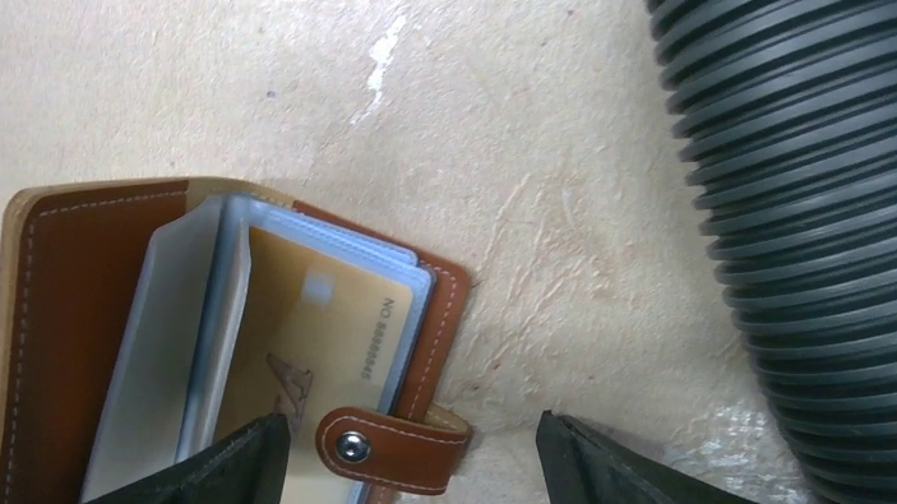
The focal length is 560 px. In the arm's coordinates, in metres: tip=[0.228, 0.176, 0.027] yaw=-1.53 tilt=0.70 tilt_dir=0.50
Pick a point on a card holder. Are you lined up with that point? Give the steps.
Card holder: at (79, 227)
Going straight down, the gripper lands at: (430, 394)
Gap right in the image ≈ -0.049 m
Gap up in the image ≈ 0.049 m
Image right, in the arm's axes = (cos(yaw), sin(yaw)) = (cos(-1.53), sin(-1.53)) = (0.041, -0.999)
Image up, in the arm's axes = (-sin(yaw), cos(yaw)) = (0.999, 0.041)
Move = gap right × image right + gap up × image up = -0.049 × (0.041, -0.999) + 0.049 × (0.999, 0.041) = (0.047, 0.051) m
Target = tip + move = (0.228, 0.176) + (0.047, 0.051) = (0.275, 0.227) m
Length of the move = √(0.047² + 0.051²) = 0.069 m
Lined up (within 0.02 m)? 0.069 ≥ 0.02, so no
